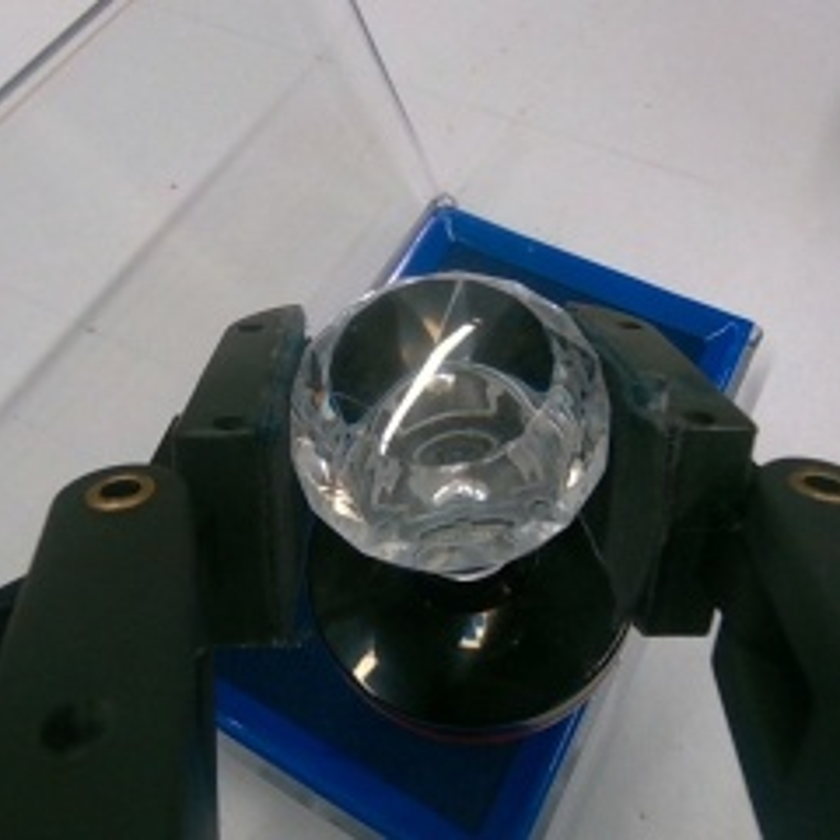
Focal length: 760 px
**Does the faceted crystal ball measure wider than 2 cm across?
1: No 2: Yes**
2

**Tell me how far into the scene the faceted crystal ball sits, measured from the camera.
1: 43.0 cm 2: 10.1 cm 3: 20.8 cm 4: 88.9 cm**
2

